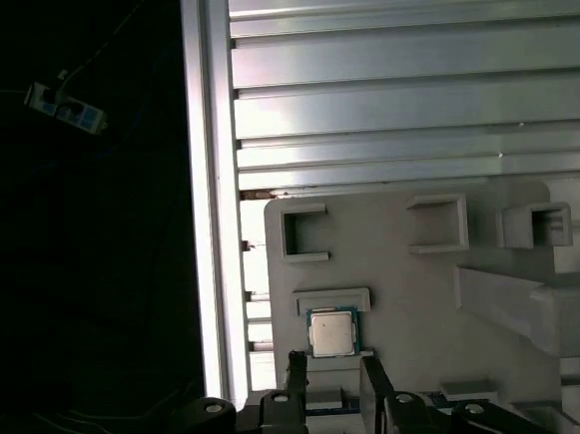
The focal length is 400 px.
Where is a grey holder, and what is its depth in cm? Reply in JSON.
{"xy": [529, 229], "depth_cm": 25.8}
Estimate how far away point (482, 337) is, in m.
0.30
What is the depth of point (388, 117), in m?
0.30
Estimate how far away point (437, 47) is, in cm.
30.2
